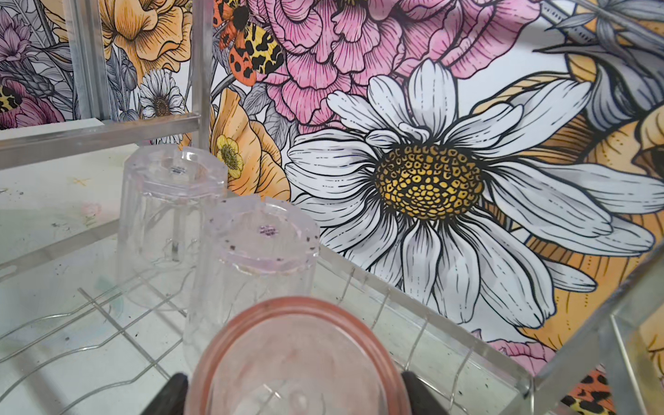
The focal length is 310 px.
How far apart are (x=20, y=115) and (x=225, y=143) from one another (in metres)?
0.40

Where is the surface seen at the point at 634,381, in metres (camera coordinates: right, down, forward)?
(0.130, 0.070, 0.152)

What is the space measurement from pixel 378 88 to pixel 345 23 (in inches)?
2.79

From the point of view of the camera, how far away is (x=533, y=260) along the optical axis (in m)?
0.32

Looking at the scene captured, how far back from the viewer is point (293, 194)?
0.43 meters

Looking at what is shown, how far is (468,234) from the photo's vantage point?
33.5 cm

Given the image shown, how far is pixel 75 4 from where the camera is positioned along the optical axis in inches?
19.53

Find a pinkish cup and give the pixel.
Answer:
(298, 405)

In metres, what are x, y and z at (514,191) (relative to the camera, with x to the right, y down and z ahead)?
(0.161, -0.013, 0.304)

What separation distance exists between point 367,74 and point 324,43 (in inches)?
2.38

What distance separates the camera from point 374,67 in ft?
1.07

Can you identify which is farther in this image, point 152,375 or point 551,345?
point 551,345

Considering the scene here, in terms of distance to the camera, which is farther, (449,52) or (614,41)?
(449,52)

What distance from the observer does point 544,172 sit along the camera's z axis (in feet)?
0.95

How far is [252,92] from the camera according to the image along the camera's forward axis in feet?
1.34

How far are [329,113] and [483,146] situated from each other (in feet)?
0.53

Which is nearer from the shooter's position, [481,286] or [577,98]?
[577,98]

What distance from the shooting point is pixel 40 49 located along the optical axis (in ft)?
1.59
